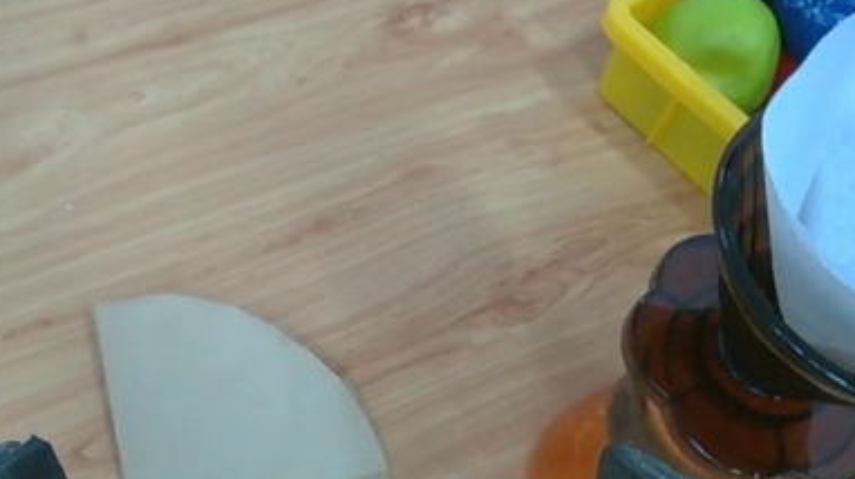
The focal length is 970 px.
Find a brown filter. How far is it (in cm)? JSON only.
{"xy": [229, 424], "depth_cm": 42.8}
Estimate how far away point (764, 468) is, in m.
0.312
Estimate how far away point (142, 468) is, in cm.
42.0
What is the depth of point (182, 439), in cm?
42.5
